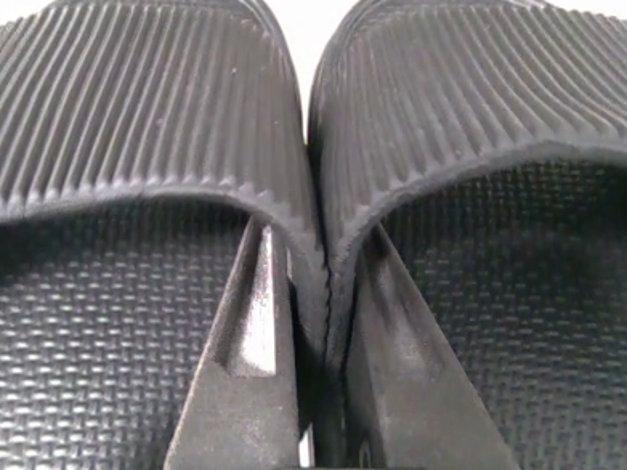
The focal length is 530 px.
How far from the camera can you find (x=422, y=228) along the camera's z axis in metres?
0.121

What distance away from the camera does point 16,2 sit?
284 millimetres

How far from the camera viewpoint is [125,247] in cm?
11.4

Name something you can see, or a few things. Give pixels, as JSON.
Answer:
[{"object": "black slippers", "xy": [85, 166]}]

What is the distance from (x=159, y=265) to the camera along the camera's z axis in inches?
4.43

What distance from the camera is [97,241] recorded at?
11.3cm
